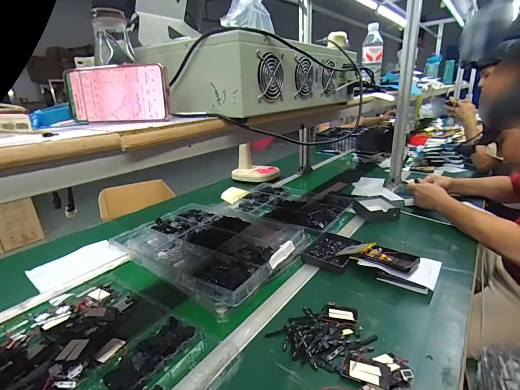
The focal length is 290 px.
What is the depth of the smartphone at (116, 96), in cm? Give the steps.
Edge pixels: (67, 95), (168, 92)
Real size across the line of sight ≈ 14.6 cm
Apparent size = sqrt((168 - 67)^2 + (95 - 92)^2) = 101 px
Depth = focal length * real size / apparent size = 290 * 14.6 / 101 = 41.9 cm
